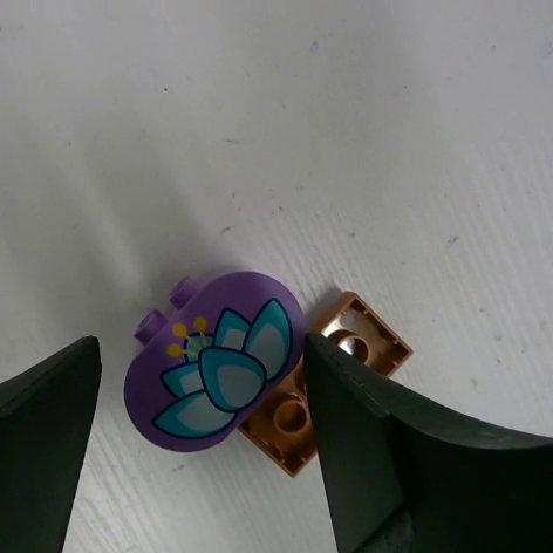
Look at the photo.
Were this image turned on its side clockwise, would the purple oval lego at pixel (213,357) be shown below or above the brown brick at pixel (362,336)? -> Above.
In the camera's view, which way, right or left, should the brown brick at pixel (362,336) be pushed to move it toward the gripper? -> Left.
